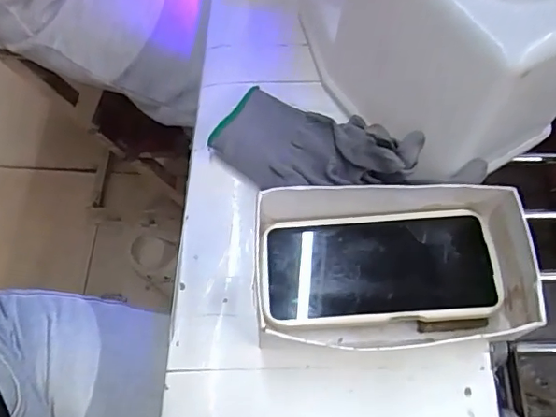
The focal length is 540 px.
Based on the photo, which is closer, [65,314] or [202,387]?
[202,387]

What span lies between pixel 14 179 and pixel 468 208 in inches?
48.71

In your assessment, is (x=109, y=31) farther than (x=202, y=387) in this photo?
Yes

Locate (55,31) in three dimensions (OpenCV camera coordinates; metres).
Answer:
(-0.258, -0.205, 0.620)

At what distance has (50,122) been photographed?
134.6 centimetres

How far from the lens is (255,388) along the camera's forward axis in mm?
373

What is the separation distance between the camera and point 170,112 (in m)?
0.677

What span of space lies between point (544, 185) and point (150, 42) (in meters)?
0.443

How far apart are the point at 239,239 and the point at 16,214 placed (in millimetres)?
1094

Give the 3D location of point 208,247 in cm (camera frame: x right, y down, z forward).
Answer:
(-5.4, 3.0, 41.6)

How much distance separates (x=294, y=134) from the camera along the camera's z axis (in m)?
0.445

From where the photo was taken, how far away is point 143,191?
4.141 ft

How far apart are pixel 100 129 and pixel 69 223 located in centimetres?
43.9

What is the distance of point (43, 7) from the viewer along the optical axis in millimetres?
597

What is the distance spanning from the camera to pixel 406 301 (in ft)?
1.234

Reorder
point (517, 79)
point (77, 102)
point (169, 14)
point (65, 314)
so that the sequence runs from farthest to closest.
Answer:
point (77, 102) → point (169, 14) → point (65, 314) → point (517, 79)

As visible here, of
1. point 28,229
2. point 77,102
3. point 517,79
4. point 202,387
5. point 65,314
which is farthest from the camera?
point 28,229

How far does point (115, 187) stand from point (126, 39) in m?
0.724

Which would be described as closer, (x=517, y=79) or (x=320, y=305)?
(x=517, y=79)

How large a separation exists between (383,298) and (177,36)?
39.3 centimetres

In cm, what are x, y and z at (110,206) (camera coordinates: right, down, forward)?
(-40.0, -0.6, 128.1)

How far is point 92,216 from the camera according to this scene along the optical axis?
4.239 ft

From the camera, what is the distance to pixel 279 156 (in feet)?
1.423
